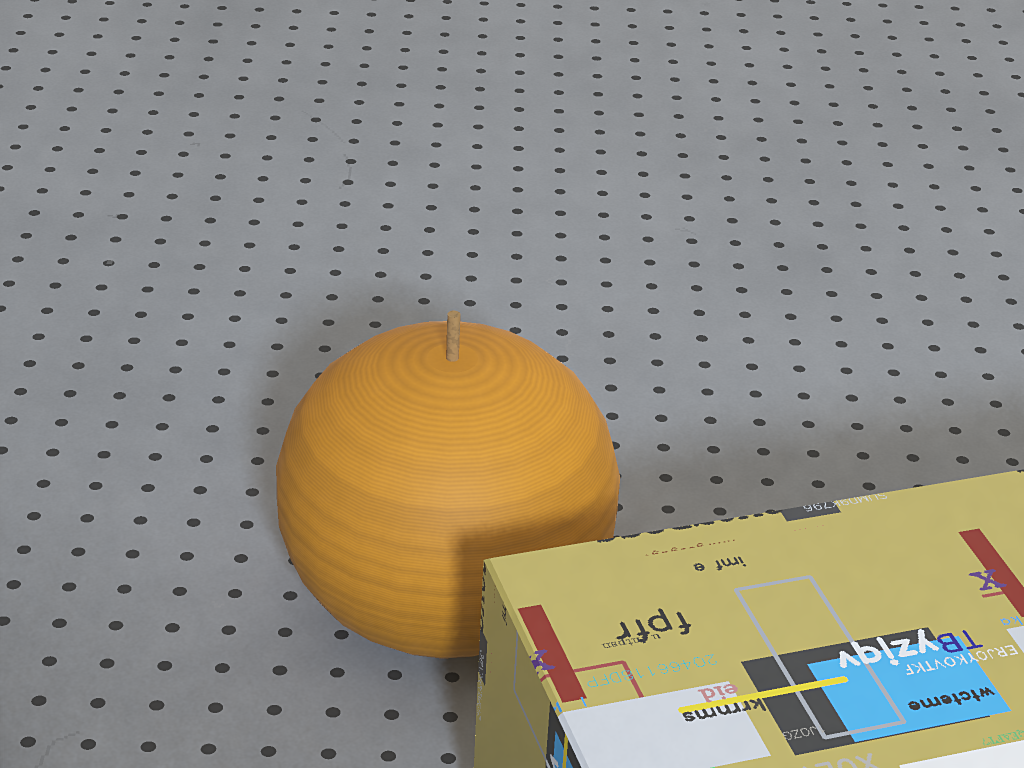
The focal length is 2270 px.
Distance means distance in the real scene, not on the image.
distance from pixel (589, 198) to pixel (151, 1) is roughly seventeen centimetres
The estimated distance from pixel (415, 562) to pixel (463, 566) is one centimetre.
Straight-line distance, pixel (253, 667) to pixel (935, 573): fourteen centimetres.
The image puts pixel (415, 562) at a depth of forty-three centimetres.
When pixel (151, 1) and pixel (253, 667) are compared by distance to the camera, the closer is pixel (253, 667).
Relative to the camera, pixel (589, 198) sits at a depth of sixty-two centimetres.
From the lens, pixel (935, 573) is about thirty-nine centimetres away.
